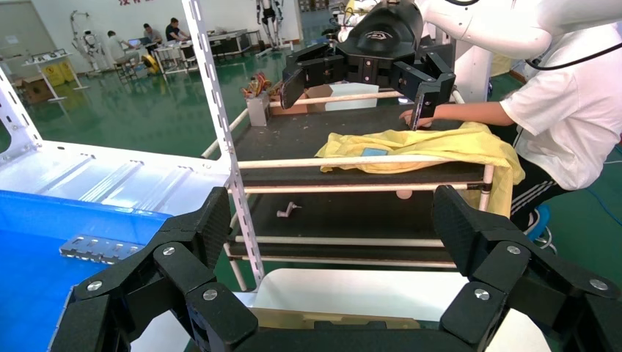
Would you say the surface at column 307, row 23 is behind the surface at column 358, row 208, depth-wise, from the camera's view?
yep
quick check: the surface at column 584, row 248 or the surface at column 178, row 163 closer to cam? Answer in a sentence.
From the camera's viewpoint, the closer of the surface at column 584, row 248 and the surface at column 178, row 163 is the surface at column 178, row 163.
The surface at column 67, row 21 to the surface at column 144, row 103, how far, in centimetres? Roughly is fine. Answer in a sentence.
Between the surface at column 67, row 21 and the surface at column 144, row 103, the distance is 273 centimetres.
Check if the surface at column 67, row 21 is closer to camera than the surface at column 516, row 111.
nope
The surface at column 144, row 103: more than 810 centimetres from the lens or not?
nope
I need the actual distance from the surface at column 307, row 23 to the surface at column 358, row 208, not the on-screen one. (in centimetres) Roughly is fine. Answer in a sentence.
From the surface at column 307, row 23 to the surface at column 358, row 208 it is 561 centimetres.
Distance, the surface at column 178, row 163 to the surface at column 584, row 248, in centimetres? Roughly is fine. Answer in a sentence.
The estimated distance from the surface at column 584, row 248 to the surface at column 178, row 163 is 203 centimetres.
